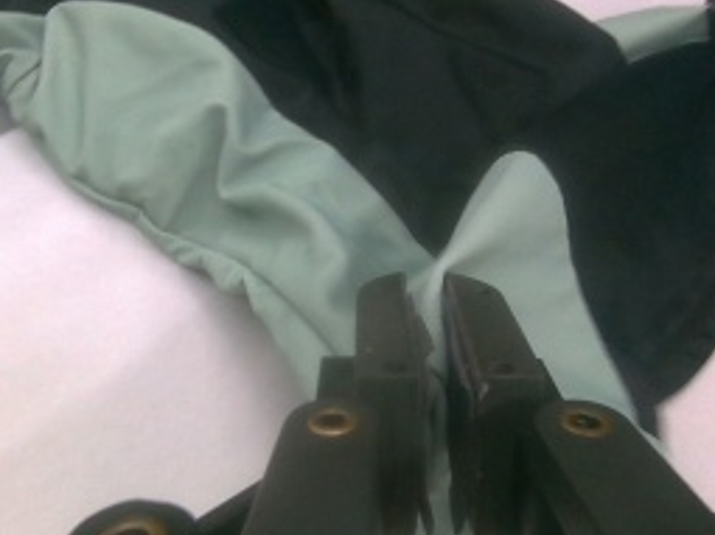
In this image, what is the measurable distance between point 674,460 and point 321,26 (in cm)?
22.0

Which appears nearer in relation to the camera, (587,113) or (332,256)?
(332,256)

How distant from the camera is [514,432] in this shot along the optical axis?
7.5 cm

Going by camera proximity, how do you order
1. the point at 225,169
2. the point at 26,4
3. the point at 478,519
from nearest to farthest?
the point at 478,519, the point at 225,169, the point at 26,4

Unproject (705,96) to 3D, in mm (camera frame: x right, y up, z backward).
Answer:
(160, 79, -279)

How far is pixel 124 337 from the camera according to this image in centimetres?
19.3

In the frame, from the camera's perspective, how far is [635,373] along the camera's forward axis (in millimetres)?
213

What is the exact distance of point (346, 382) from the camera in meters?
0.09

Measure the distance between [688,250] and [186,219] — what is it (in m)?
0.20

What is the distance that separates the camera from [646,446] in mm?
65

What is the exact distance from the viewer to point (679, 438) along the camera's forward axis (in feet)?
0.67

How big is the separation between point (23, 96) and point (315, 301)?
13.6 cm

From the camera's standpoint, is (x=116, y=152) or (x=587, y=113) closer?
(x=116, y=152)

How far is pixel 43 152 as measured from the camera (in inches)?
9.07

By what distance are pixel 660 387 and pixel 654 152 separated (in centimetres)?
10.4

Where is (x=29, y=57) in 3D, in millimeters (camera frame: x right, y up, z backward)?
(-121, 77, -227)

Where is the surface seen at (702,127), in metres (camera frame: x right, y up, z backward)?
(0.155, 0.063, -0.273)

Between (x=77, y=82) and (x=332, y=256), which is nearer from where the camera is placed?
(x=332, y=256)

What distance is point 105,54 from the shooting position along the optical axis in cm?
22.3

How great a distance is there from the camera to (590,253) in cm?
22.8

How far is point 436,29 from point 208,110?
11.8 cm

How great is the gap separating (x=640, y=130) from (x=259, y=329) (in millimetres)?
182

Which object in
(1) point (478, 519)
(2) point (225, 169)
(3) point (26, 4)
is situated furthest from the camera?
(3) point (26, 4)
